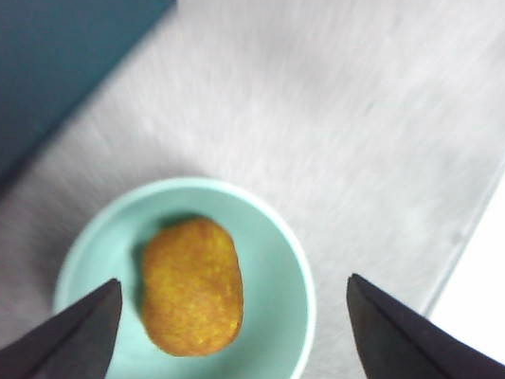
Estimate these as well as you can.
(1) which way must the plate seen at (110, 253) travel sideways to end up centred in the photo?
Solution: Right
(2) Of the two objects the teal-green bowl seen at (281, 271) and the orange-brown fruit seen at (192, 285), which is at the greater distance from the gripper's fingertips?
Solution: The teal-green bowl
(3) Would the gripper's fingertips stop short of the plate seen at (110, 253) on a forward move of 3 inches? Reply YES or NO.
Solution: YES
